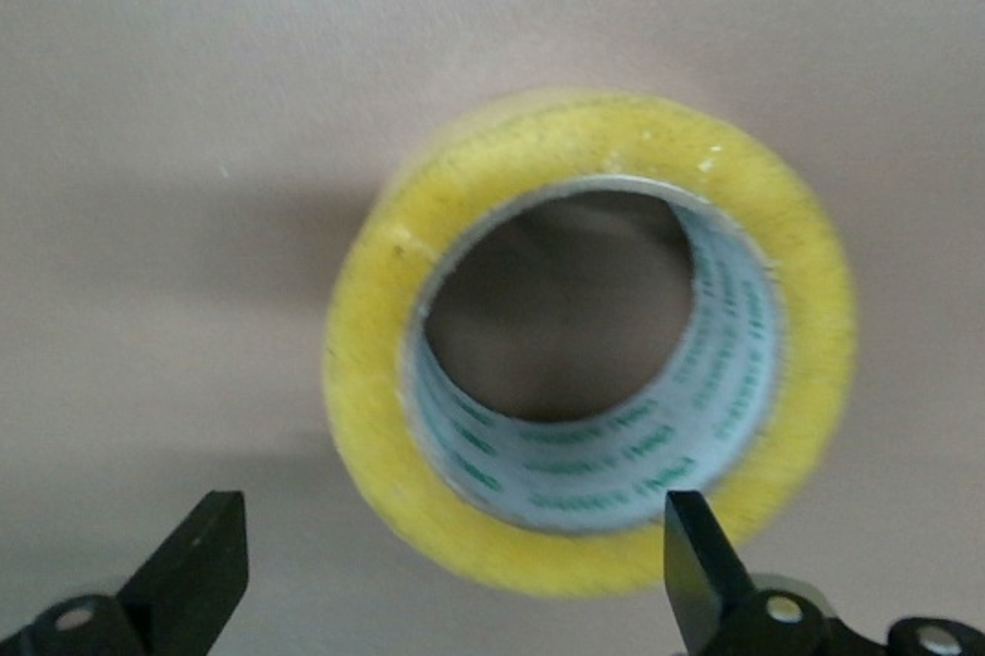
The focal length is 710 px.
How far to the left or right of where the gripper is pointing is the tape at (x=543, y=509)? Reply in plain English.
Lining my fingers up with the tape at (x=543, y=509) takes a sideways move of 1.9 cm right.
